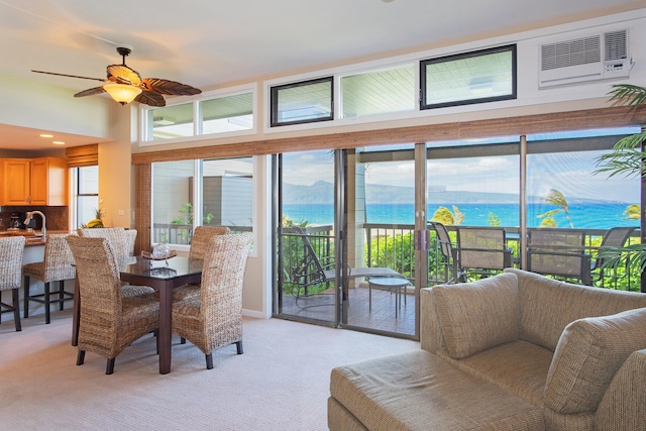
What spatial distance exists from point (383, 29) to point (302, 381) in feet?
10.0

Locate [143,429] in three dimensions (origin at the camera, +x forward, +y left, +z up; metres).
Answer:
(2.31, 1.06, -1.27)

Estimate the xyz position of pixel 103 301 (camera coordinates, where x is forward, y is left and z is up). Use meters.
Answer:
(3.08, 1.73, -0.68)

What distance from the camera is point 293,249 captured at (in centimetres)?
473

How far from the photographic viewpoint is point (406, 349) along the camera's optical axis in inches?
144

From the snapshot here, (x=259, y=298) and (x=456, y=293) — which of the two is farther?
(x=259, y=298)

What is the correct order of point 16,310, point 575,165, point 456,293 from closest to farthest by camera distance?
point 456,293 < point 575,165 < point 16,310

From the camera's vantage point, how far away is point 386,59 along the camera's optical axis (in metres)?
4.04

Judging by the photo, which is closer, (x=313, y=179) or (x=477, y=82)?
(x=477, y=82)

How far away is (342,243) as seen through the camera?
14.3 feet

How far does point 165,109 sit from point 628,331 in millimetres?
5780

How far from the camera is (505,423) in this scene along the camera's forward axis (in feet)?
5.10

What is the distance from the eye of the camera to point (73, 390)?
2.80 meters

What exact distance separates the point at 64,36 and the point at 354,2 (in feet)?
8.95

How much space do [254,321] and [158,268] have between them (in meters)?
1.52

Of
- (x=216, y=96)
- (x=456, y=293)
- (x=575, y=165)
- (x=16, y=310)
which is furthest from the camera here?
(x=216, y=96)

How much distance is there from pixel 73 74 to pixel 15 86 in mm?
831

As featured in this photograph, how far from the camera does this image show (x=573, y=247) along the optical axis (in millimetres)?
3363

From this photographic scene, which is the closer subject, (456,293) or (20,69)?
(456,293)

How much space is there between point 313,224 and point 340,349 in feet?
4.94

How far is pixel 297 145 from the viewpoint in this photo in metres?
4.42

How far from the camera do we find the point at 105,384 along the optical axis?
2.89 metres

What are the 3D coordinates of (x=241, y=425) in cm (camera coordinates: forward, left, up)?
(236, 49, -127)
